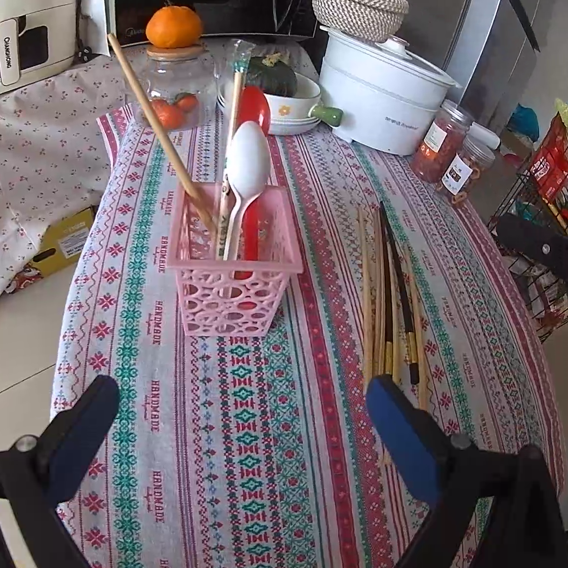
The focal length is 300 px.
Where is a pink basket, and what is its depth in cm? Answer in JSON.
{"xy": [223, 298], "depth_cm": 19.8}
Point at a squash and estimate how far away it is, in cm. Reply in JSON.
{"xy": [269, 73], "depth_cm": 34.9}
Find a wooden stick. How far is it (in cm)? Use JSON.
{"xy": [190, 187], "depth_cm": 19.1}
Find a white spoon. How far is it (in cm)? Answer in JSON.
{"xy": [248, 155], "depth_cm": 17.5}
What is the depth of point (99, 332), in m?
0.23
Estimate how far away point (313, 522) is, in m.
0.17
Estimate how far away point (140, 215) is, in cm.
30.3
